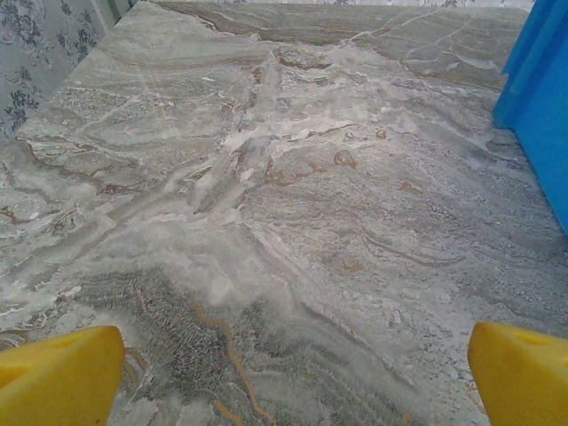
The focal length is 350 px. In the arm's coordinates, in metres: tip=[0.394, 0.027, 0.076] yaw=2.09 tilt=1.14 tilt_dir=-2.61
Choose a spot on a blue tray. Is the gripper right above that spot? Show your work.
Blue tray: pixel (541, 106)
Spot straight below the gripper: (296, 395)
Error right in the image: about 0.137 m
Error up in the image: about 0.133 m
Image right, in the arm's axes = (cos(yaw), sin(yaw)) = (cos(2.09), sin(2.09)) = (-0.496, 0.868)
Image up, in the arm's axes = (-sin(yaw), cos(yaw)) = (-0.868, -0.496)
Move = error right * image right + error up * image up = 0.137 * (-0.496, 0.868) + 0.133 * (-0.868, -0.496) = (-0.183, 0.053) m
Goal = tip + move = (0.394, 0.027) + (-0.183, 0.053) = (0.211, 0.080) m
Distance to move = sqrt((-0.183)^2 + 0.053^2) = 0.191 m
Lined up (within 0.02 m)? 0.191 >= 0.02, so no
